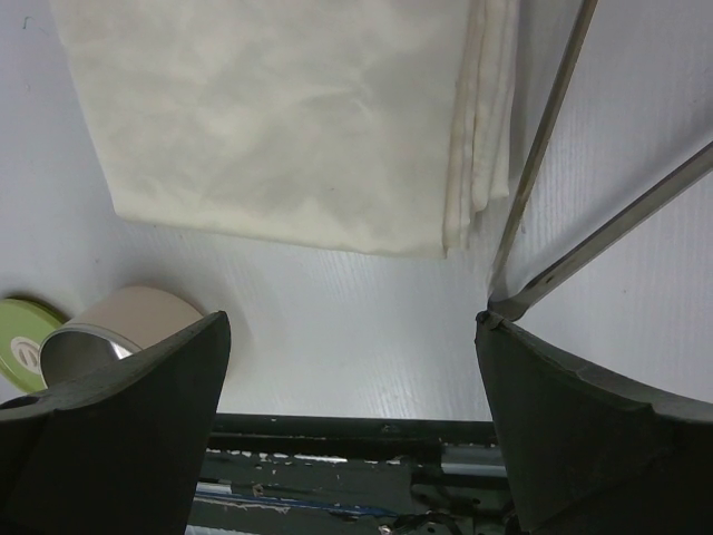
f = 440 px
Question: Nudging the lime-green round lid so it sits nearer the image's vertical centre line means moving it which way, right or left?
Answer: Right.

Question: If the camera image were accidentally flipped horizontally once, which side of the gripper would the lime-green round lid be on, left or right?
Answer: Right.

